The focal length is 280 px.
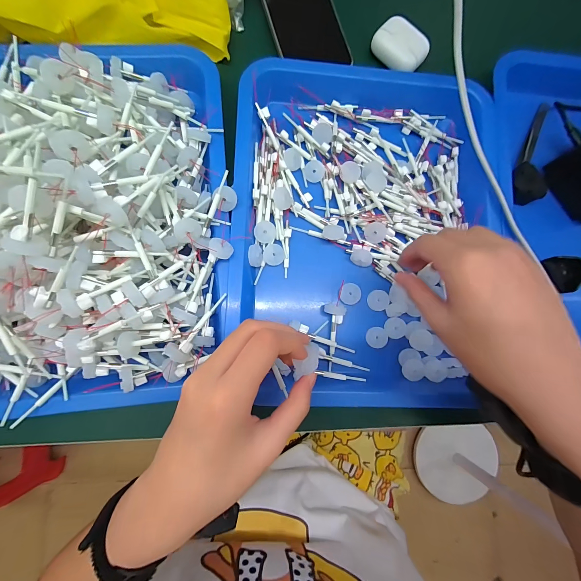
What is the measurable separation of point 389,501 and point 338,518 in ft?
0.352

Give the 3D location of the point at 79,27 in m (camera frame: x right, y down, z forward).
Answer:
(-0.195, -0.241, 0.256)

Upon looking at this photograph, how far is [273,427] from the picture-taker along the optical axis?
0.172 metres

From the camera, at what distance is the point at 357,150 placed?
0.295 metres

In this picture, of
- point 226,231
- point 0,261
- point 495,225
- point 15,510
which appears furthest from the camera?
point 15,510

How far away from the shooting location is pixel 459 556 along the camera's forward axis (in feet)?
3.325

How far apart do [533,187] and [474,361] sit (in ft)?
0.795

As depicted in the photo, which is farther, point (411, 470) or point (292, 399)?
point (411, 470)

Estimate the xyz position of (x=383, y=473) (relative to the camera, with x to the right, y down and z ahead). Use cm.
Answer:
(14.1, 27.8, 42.0)

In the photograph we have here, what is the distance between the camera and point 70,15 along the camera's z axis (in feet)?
0.821

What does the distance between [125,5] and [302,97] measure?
7.32 inches

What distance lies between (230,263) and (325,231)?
10.0cm

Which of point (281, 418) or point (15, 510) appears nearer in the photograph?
point (281, 418)

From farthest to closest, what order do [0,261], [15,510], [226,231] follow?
[15,510]
[226,231]
[0,261]

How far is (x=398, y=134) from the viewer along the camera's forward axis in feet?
1.029

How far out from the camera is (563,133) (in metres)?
0.306

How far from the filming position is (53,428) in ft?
0.830

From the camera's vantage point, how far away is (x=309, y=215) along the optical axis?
0.286 meters

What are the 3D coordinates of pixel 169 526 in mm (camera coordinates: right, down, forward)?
(-68, 132, 153)

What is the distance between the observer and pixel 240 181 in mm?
259

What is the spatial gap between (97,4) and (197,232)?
24.0 centimetres

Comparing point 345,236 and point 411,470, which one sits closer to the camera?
point 345,236

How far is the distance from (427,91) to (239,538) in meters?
0.543
